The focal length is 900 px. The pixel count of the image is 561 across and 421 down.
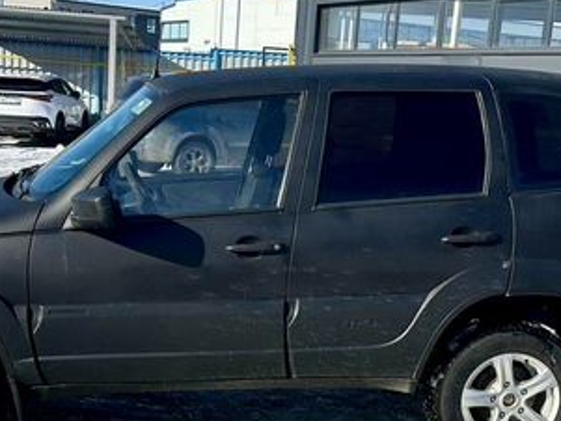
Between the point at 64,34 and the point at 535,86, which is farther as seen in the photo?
the point at 64,34

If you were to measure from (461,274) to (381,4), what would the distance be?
1488cm

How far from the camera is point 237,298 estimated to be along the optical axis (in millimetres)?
3975

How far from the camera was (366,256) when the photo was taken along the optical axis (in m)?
4.04

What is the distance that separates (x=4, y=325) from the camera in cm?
385

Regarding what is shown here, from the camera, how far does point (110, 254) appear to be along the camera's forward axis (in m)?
3.89

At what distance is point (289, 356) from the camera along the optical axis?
4.08 m

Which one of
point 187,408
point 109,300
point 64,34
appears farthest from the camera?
point 64,34

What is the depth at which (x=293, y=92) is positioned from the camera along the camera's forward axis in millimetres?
4197

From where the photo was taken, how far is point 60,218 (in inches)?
153

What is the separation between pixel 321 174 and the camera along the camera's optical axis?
4.10 metres

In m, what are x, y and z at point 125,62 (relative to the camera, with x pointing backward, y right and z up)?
(-29.79, -5.05, 4.79)

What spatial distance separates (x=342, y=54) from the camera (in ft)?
62.7

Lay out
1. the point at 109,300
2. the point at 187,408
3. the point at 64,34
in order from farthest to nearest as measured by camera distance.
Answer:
the point at 64,34 > the point at 187,408 > the point at 109,300

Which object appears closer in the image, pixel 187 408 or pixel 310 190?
pixel 310 190

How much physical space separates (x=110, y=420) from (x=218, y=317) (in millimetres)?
1116

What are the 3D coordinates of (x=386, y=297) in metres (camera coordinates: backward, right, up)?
(-4.08, 0.48, -0.39)

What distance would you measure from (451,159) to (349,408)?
62.9 inches

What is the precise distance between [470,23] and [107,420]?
13194mm

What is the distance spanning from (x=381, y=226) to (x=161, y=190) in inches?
39.1

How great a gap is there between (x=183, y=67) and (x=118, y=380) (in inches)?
1025

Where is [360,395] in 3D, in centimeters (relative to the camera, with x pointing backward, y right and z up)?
(-522, 47, -108)

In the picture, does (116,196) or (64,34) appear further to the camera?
(64,34)
